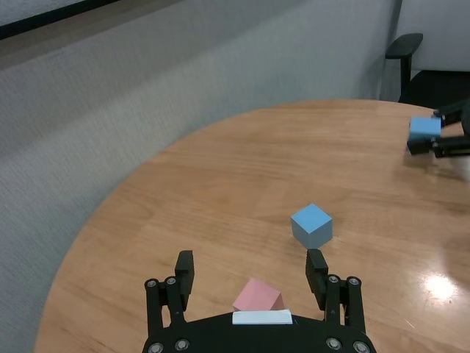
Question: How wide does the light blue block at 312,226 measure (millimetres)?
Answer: 44 millimetres

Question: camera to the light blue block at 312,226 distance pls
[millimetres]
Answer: 284 millimetres

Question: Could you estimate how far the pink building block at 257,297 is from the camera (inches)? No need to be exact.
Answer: 9 inches

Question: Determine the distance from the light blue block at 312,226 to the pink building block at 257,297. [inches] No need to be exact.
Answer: 4 inches

